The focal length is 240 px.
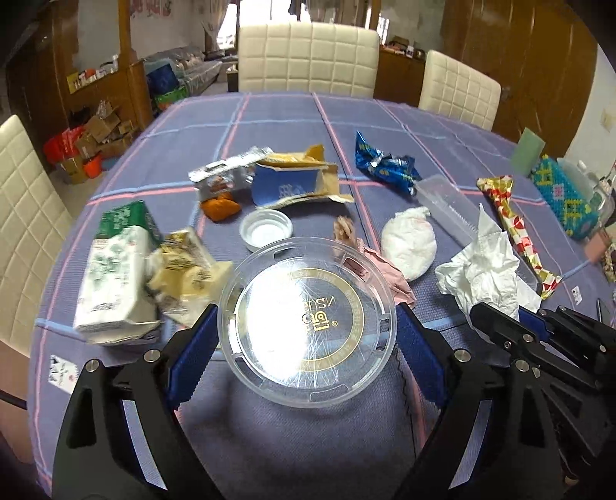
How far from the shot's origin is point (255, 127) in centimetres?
32.8

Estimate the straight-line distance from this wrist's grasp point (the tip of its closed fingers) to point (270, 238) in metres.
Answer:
0.064

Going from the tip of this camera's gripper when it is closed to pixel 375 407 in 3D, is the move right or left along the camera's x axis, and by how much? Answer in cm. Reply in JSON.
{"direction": "right", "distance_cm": 4.2}

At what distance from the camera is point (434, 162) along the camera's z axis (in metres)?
0.315

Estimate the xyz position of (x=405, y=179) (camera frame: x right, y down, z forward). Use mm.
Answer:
(99, -68, 219)

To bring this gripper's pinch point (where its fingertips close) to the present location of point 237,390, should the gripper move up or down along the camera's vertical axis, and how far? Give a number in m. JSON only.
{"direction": "down", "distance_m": 0.051}

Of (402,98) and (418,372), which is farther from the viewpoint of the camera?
(402,98)

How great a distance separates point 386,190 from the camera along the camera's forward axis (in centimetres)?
24.9

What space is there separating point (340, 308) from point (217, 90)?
4.007 meters

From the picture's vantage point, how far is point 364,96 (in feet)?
1.953

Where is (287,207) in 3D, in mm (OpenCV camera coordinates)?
(-18, -36, 217)

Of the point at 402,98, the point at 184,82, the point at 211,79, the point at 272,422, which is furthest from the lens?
the point at 211,79

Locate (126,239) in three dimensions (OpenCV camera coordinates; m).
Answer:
(-0.112, -0.005, 0.116)

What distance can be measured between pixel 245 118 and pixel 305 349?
0.380m

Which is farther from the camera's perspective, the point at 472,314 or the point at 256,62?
the point at 256,62

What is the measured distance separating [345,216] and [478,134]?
1.986 ft

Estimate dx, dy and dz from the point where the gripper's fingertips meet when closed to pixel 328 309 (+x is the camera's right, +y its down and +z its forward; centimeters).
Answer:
(1.0, -0.6, -2.2)

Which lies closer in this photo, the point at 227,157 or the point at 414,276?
the point at 414,276

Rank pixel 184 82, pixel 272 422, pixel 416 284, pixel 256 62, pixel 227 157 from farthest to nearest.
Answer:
pixel 184 82
pixel 256 62
pixel 227 157
pixel 416 284
pixel 272 422

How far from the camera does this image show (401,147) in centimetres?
33.1

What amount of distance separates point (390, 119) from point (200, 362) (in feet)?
1.635

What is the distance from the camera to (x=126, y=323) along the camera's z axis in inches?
3.66

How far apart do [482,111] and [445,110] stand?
0.204 metres

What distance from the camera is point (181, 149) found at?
28.1cm

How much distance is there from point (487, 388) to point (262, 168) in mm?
194

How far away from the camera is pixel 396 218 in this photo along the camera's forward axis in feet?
0.561

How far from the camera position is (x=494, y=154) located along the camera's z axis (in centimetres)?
41.7
